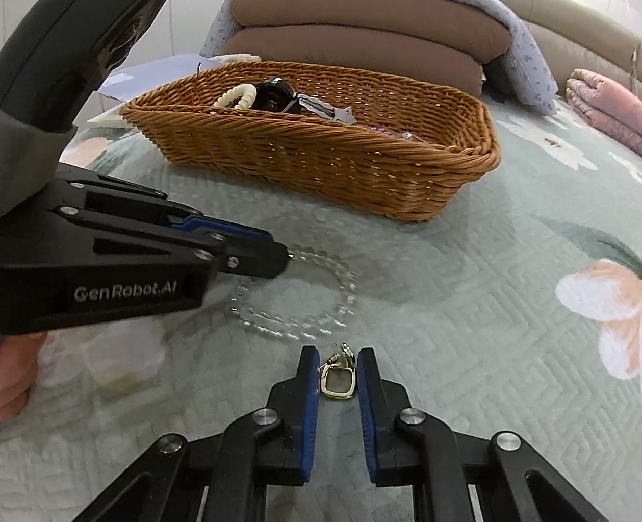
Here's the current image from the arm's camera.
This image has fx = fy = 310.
Could you estimate how far the spot at (x=218, y=320) is from the camera, in inches?
Approximately 5.5 inches.

Say which is nearer to the lens: the spot at (x=521, y=415) or the spot at (x=389, y=107).
The spot at (x=521, y=415) is nearer.

Distance between the spot at (x=218, y=320) and the spot at (x=253, y=178) please
I need it in inches.
approx 4.9 inches

What depth does the camera see the spot at (x=322, y=278) at, in inches?
The camera is 6.3 inches from the spot at (x=322, y=278).

Judging from the image, how far is the spot at (x=540, y=240) from the spot at (x=222, y=183), in inches?
9.5 inches or so.

Where along the depth axis is the spot at (x=253, y=178), counting from the camera, in inches?
Depth: 8.9 inches.

